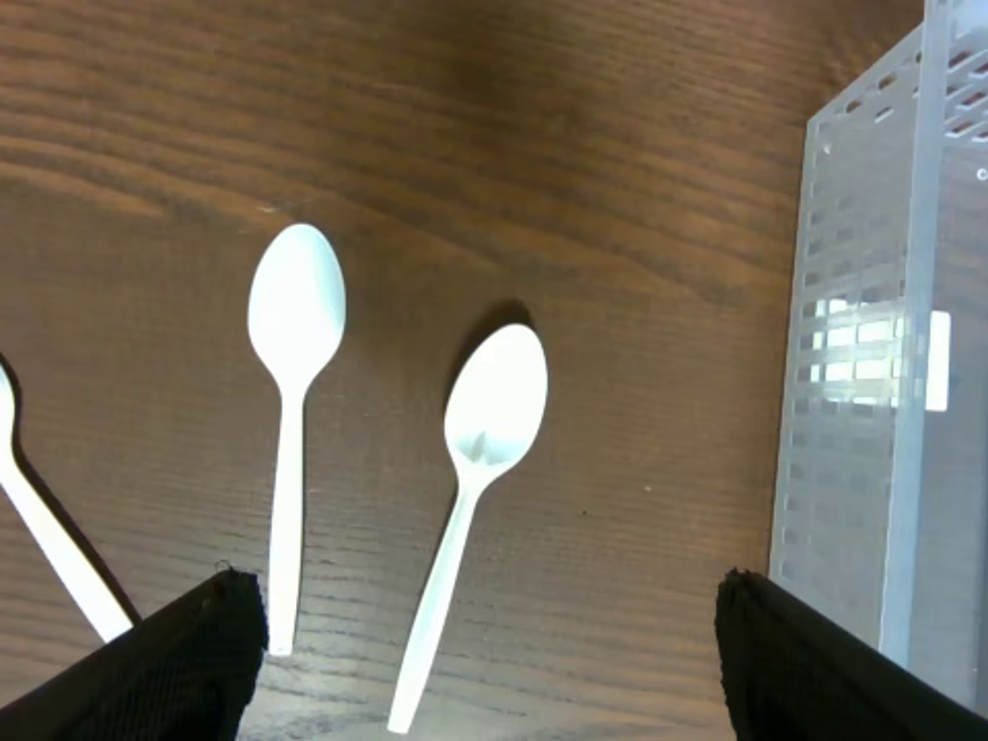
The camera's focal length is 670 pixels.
Prompt: Test item: indicate whether the white handle located at (68, 558) is located left or right of the gripper. Format: JSON
Response: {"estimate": "left"}

Prompt: am I lined up on the spoon located at (499, 398) to within 3 cm
Format: JSON
Response: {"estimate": false}

Prompt: gap between jaw tips and the white basket located at (956, 486)? Give it in cm. Format: JSON
Response: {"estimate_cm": 30.3}

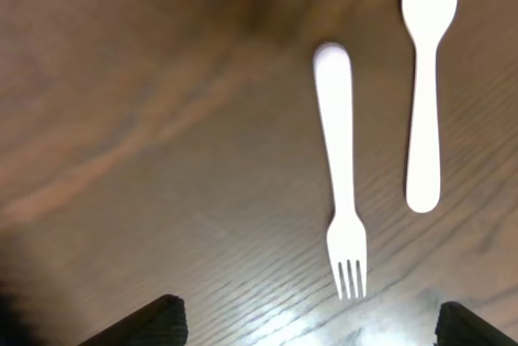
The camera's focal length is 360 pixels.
Prompt: Test item: indicate whether the white handle located at (331, 62) is located left or right of the gripper. Format: JSON
Response: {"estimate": "right"}

Prompt: gap between jaw tips and the spoon located at (423, 180)? Give it in cm. Format: JSON
Response: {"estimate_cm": 16.4}

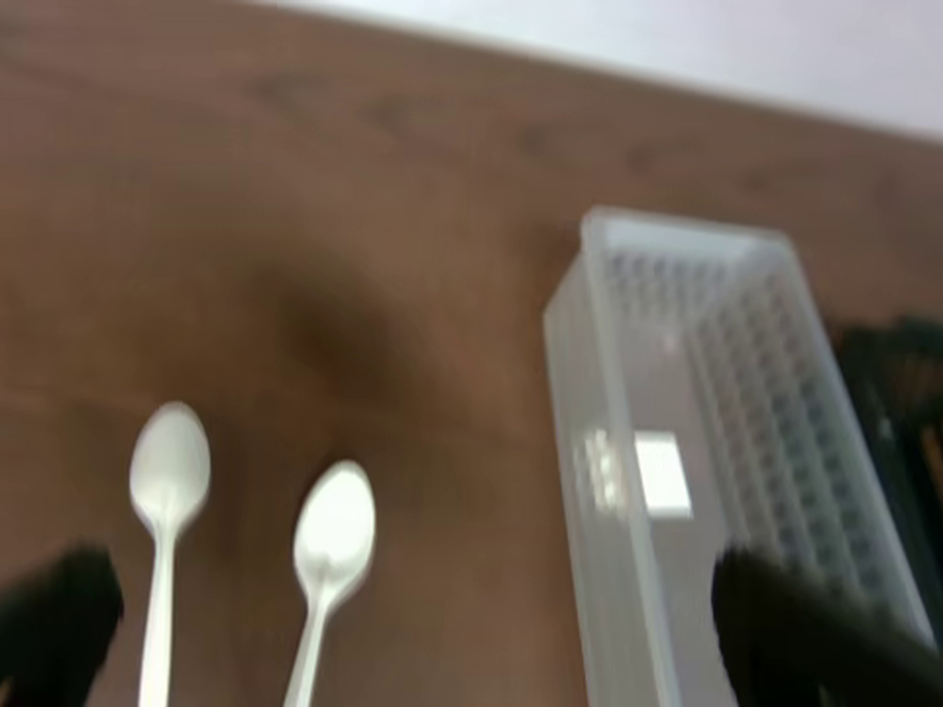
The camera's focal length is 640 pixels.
Prompt: Test item: indicate whether the white basket located at (688, 350) is located left or right of the gripper. Format: JSON
Response: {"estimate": "right"}

Prompt: gap between jaw tips and the black basket located at (938, 389)? Give it in cm. Format: JSON
Response: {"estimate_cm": 44.1}

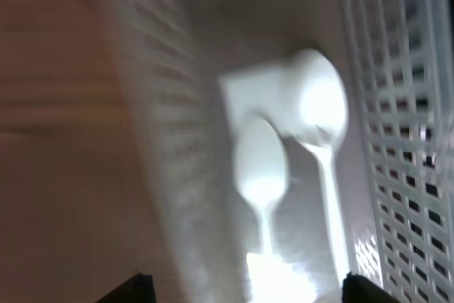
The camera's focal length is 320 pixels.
Prompt: Test item: indicate whether the spoon located at (260, 166) is located left or right of the gripper. Format: JSON
Response: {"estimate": "right"}

